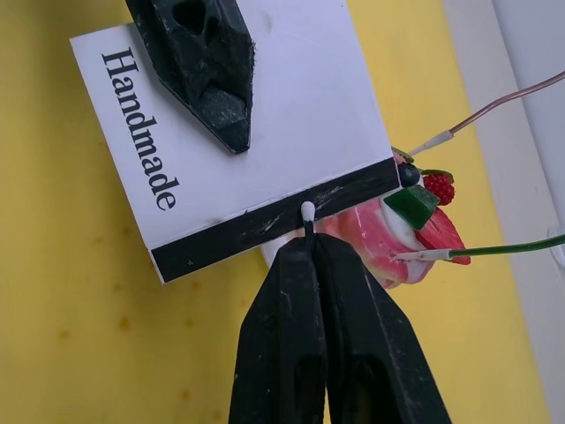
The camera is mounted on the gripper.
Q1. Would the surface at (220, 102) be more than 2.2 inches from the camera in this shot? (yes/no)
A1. yes

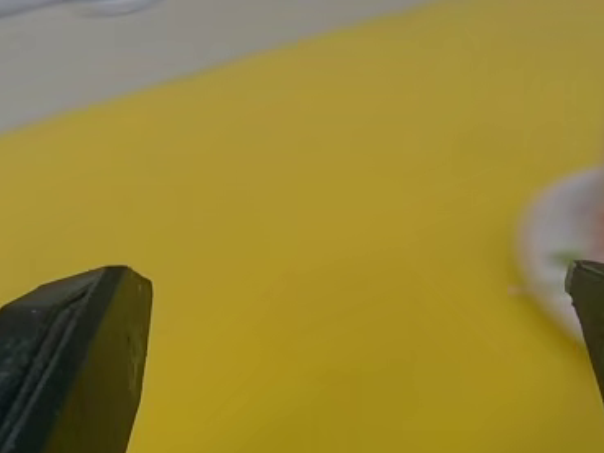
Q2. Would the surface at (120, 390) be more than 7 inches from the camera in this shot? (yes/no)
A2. no

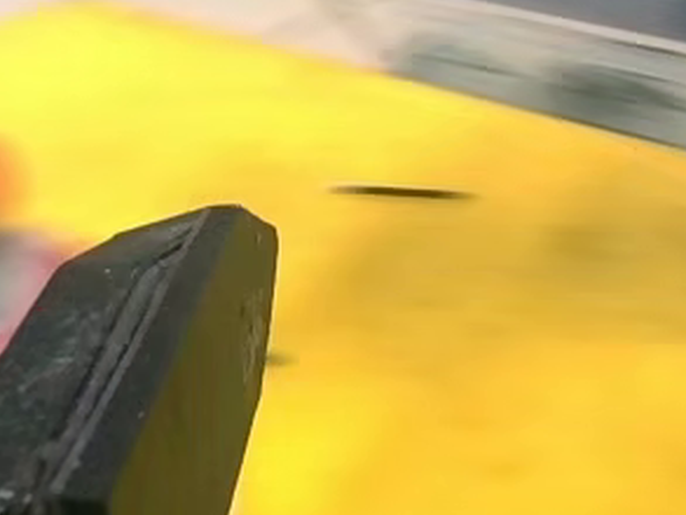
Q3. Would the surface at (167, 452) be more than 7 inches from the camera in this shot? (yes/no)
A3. no

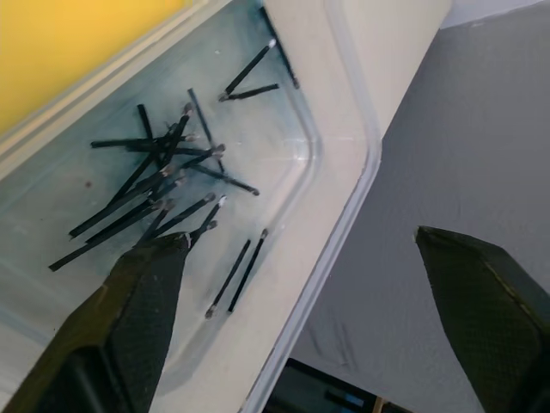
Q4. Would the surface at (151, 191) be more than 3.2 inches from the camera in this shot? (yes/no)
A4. yes

